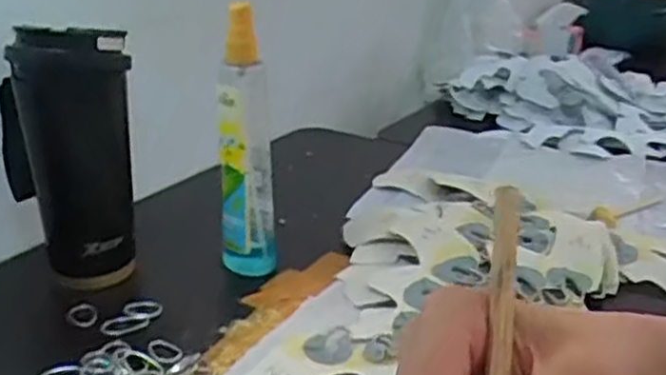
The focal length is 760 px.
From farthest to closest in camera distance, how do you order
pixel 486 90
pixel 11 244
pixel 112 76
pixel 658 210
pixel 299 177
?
pixel 486 90 > pixel 299 177 > pixel 658 210 > pixel 11 244 > pixel 112 76

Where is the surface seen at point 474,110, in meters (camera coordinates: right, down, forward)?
(0.200, -0.108, 1.082)

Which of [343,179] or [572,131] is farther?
[572,131]

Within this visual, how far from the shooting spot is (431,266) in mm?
595

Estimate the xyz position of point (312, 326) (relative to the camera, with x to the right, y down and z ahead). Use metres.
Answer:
(-0.014, 0.099, 0.538)

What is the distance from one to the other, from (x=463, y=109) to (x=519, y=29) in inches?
14.52

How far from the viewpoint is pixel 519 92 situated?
3.495ft

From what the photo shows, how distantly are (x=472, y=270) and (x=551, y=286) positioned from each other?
2.48 inches

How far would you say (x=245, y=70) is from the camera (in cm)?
58.8

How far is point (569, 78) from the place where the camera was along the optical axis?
1015 millimetres

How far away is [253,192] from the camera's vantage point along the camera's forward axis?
2.061 feet

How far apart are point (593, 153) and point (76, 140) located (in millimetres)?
619

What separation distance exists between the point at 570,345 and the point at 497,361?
2.4cm

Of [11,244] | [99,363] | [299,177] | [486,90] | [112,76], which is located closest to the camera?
[99,363]

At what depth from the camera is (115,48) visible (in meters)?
0.557

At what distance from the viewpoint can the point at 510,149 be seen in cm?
91.9

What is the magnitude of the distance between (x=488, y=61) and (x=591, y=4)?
65.4cm

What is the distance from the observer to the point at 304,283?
618 millimetres

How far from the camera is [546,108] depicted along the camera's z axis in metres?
1.009

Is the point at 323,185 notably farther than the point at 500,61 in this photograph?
No

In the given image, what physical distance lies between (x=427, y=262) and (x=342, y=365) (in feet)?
0.455

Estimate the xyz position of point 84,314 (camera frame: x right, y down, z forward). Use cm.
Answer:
(-18.8, 9.6, 57.4)

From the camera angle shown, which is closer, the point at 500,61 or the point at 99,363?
the point at 99,363
